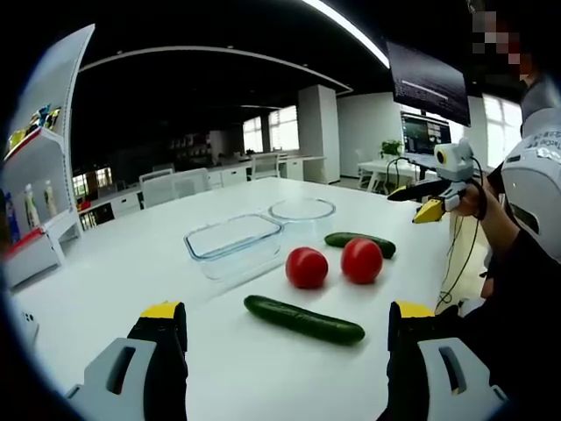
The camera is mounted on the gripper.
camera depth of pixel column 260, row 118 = 488 cm
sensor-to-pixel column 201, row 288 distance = 29 cm
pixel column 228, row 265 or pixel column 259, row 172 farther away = pixel column 259, row 172
